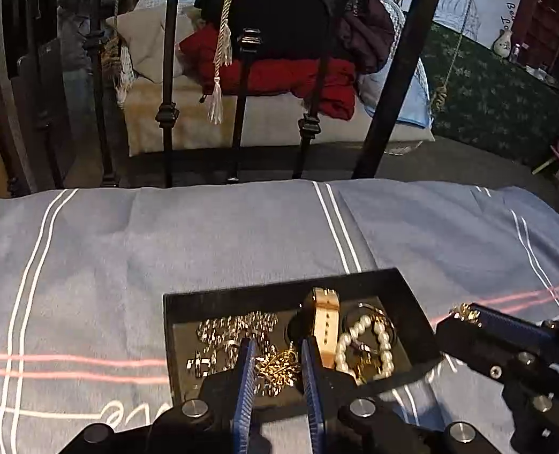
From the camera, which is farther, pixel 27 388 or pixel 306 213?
pixel 306 213

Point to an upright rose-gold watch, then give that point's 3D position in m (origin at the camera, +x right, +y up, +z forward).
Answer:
[327, 324], at (0.032, -0.064, 0.208)

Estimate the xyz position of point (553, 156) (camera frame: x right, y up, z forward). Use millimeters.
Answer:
(2296, 679, 2016)

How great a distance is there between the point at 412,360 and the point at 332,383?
20.4cm

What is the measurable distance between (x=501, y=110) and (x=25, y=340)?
258.2cm

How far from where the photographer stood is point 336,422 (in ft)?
0.230

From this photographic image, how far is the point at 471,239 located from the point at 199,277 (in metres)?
0.332

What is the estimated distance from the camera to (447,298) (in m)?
0.296

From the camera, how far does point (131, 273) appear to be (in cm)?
26.1

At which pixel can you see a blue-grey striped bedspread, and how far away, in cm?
[78,275], 24.8 cm

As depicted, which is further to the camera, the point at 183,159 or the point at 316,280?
the point at 183,159

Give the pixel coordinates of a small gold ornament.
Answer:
(279, 368)

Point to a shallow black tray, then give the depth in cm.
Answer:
(228,300), 24.2 cm

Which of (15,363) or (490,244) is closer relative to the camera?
(15,363)

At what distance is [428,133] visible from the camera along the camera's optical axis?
104.9 centimetres

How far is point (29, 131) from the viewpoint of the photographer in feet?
2.549

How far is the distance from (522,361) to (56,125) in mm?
1326

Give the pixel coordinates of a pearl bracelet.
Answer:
(367, 345)

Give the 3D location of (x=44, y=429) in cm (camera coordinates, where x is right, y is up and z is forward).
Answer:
(-16.7, -13.6, 15.3)

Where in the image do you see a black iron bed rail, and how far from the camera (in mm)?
[168, 67], 418 mm

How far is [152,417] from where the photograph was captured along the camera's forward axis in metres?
0.185

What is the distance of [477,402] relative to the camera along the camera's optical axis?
0.714ft

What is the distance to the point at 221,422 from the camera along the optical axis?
6.8cm
